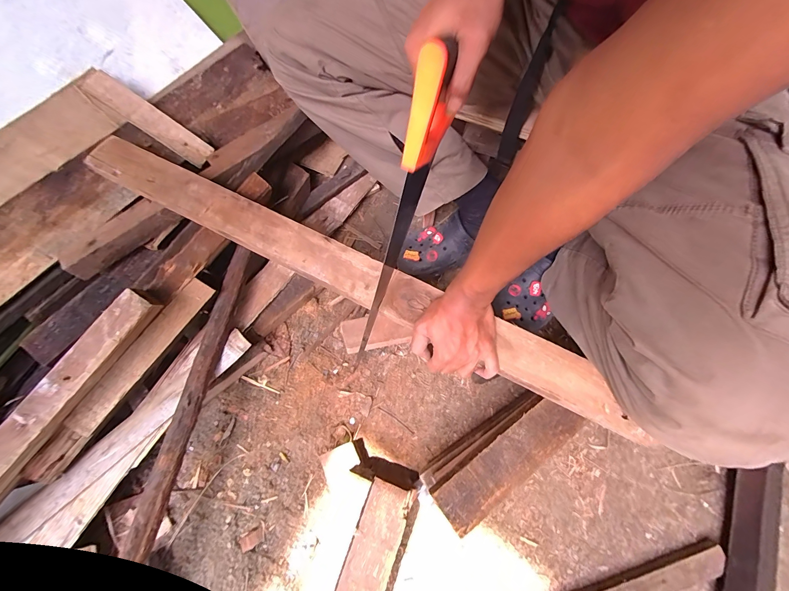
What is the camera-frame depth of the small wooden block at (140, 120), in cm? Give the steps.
Opposite edges: (84, 74), (207, 159)
Physical span across the view ≈ 26.7 cm
Span in pixels = √((207 - 84)² + (159 - 74)²) = 150 px
Focal length ≈ 340 px
Distance from the camera = focal length × physical span / span in pixels = 340 × 26.7 / 150 = 60.5 cm
